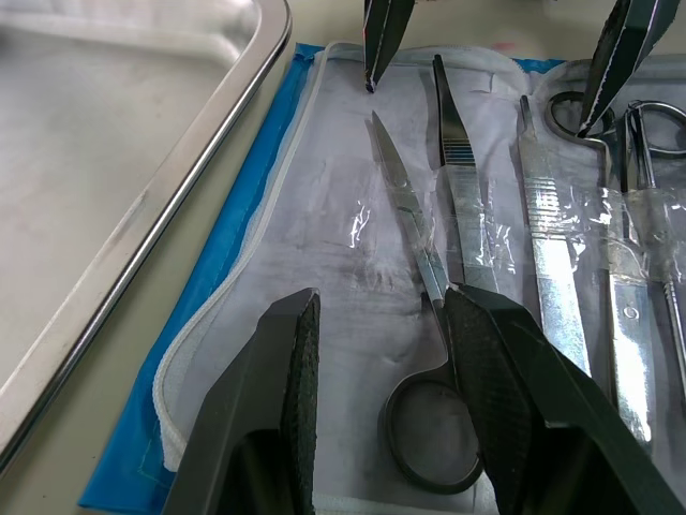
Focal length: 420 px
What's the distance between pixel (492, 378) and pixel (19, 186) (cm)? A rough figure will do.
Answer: 19 centimetres
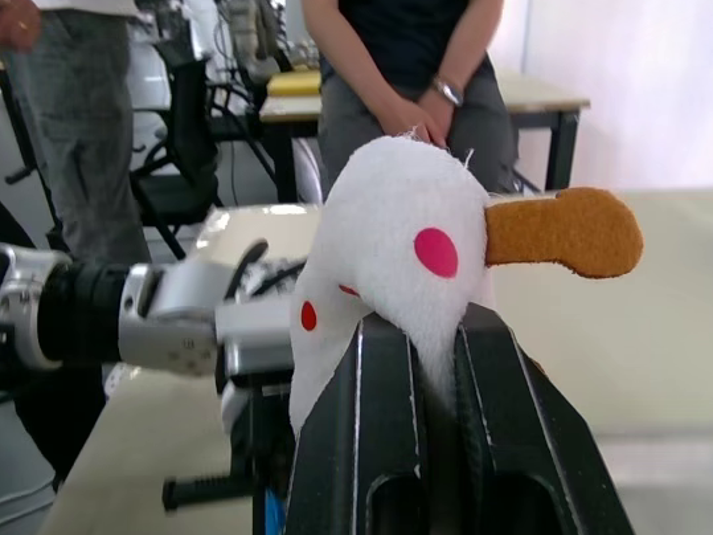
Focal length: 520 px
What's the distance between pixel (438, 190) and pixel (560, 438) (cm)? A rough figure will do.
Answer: 5 centimetres
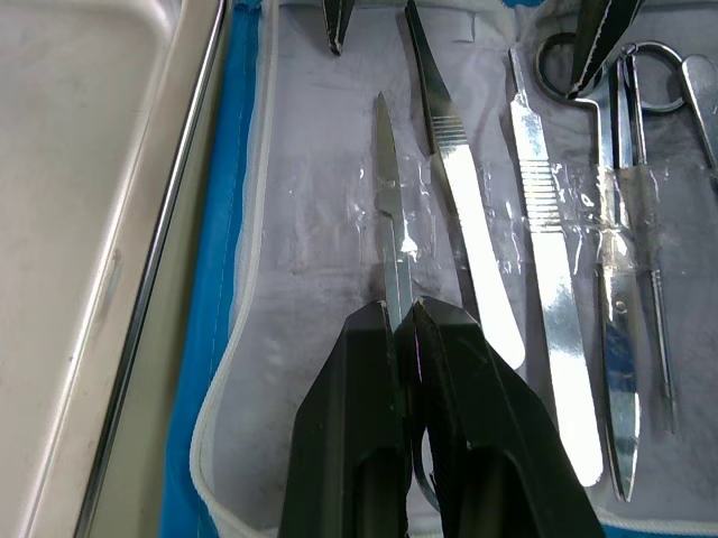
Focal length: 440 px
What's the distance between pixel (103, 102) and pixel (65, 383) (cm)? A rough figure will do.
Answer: 9 centimetres
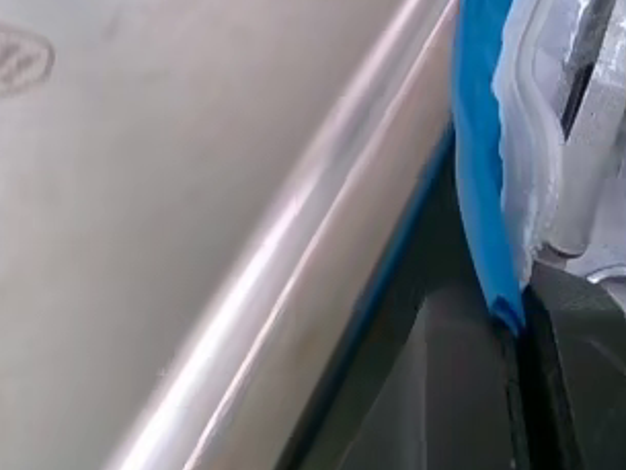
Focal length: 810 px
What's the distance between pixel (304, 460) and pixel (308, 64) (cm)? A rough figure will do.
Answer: 9 centimetres
